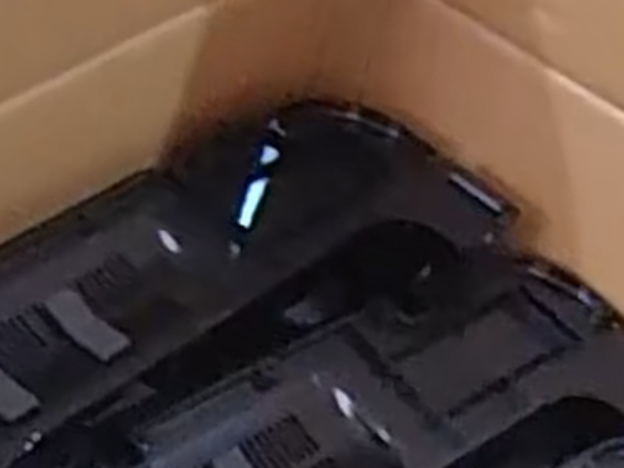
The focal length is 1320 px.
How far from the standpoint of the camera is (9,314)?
2.418ft

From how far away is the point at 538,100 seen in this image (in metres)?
0.91

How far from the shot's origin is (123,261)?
2.578 feet

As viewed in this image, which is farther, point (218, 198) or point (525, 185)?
point (525, 185)

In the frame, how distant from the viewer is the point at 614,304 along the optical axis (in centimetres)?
94.0

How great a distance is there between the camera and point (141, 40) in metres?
0.83

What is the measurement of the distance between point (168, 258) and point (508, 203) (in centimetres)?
27.3

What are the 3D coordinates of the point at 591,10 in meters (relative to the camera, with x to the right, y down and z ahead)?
(0.169, -0.136, 0.837)

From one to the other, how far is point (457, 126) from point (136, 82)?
0.763 ft

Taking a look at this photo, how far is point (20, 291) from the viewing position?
75.2cm

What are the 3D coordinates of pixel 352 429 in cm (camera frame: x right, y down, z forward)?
(2.4, 11.6, 78.9)

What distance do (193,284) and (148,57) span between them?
16.1 centimetres

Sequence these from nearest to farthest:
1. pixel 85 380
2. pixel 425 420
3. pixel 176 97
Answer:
1. pixel 85 380
2. pixel 425 420
3. pixel 176 97

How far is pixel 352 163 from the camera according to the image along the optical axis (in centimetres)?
88.1

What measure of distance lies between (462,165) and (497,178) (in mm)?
26

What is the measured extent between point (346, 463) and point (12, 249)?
9.35 inches

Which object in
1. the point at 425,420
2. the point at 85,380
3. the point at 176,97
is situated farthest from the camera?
the point at 176,97

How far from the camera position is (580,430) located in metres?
0.85

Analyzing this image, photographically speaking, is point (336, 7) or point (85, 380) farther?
point (336, 7)

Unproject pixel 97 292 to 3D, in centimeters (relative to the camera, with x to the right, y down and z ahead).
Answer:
(-12.6, 3.4, 76.7)

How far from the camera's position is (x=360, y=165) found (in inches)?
34.88

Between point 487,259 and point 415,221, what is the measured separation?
0.186ft

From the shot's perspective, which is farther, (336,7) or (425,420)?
(336,7)
